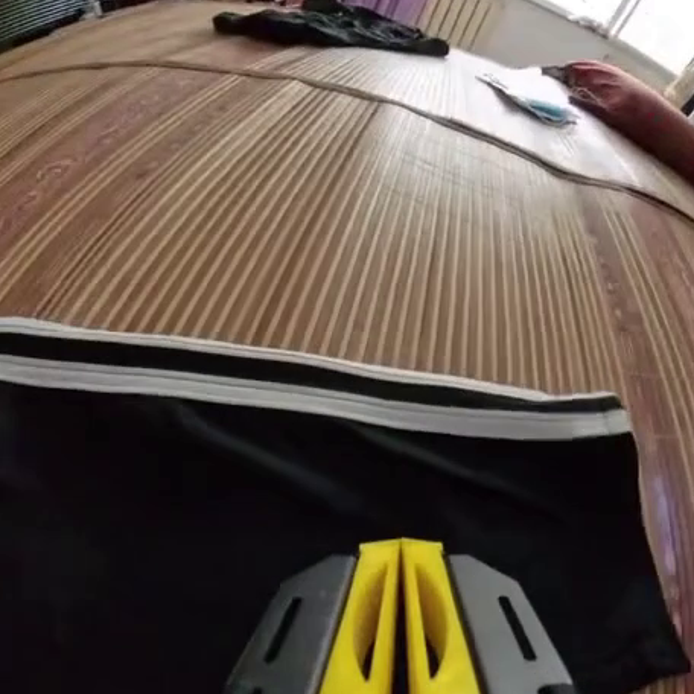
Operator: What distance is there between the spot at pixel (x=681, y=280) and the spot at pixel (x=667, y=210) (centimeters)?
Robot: 30.5cm
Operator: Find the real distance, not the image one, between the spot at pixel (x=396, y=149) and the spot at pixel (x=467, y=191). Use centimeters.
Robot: 12.4cm
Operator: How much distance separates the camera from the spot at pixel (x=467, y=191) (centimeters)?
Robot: 58.8cm
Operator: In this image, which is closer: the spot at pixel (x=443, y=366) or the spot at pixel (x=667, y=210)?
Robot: The spot at pixel (x=443, y=366)
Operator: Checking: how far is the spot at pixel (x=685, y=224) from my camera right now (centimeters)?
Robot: 75.2cm
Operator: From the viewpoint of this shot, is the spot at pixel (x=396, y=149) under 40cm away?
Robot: No
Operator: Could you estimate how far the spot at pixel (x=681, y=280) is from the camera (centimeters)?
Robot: 57.1cm
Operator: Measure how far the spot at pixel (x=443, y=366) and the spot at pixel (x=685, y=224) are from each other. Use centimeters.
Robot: 79.8cm
